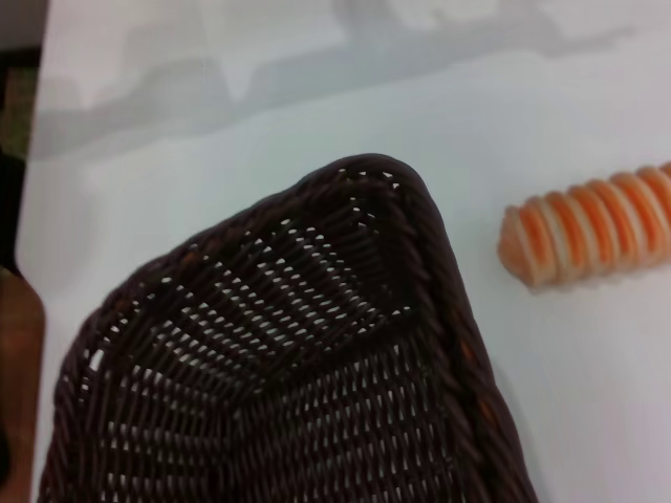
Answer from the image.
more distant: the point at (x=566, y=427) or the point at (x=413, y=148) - the point at (x=413, y=148)
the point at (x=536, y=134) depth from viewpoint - 49.0 cm
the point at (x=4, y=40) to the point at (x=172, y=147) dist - 49.4 cm
